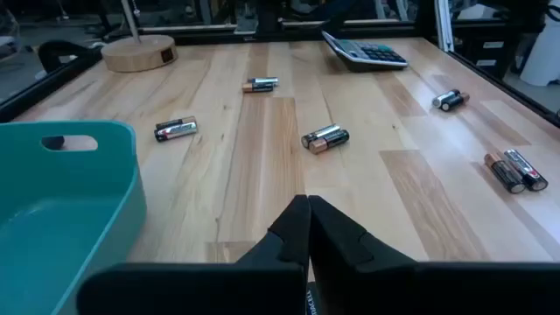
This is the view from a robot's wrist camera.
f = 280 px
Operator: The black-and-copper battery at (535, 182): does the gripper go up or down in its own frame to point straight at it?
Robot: down
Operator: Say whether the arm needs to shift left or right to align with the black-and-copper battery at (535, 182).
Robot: right
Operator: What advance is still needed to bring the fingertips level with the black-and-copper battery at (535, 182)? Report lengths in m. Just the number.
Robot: 0.140
